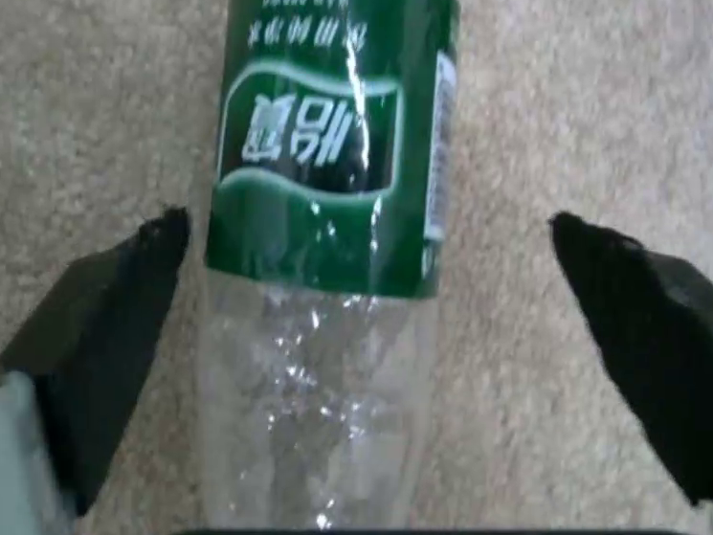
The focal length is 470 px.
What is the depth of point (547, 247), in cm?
19.6
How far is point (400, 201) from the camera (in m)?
0.11
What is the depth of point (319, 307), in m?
0.11
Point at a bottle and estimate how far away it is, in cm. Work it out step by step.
Pixel: (316, 354)
Opposite edges: (213, 195), (444, 213)
Apparent size = sqrt((444 - 213)**2 + (213 - 195)**2) = 232 px
Real size ~ 5.7 cm
Depth = focal length * real size / apparent size = 470 * 5.7 / 232 = 11.5 cm
